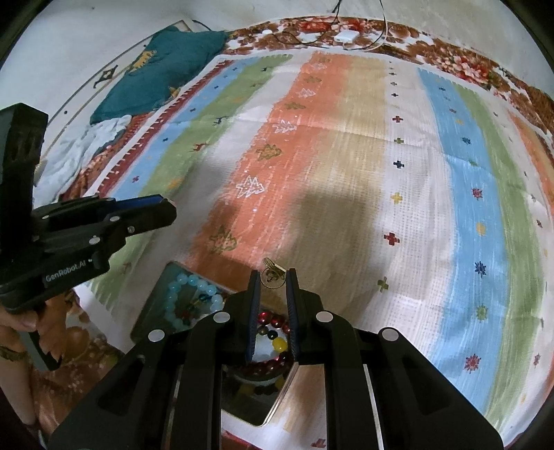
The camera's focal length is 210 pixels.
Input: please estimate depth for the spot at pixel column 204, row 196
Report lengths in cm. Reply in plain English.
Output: The z-distance from the camera to the spot at pixel column 204, row 196 is 29.4cm.
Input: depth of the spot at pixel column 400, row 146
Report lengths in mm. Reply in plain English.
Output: The estimated depth of the spot at pixel column 400, row 146 from the camera is 268mm.
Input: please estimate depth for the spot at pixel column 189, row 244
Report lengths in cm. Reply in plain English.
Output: The range from the camera to the spot at pixel column 189, row 244 is 26.1cm.
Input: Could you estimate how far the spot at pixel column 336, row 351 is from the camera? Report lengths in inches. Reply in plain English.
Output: The depth of the spot at pixel column 336, row 351 is 2.4in.
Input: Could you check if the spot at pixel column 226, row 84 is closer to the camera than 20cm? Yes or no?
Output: no
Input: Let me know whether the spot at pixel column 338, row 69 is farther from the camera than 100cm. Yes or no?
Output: no
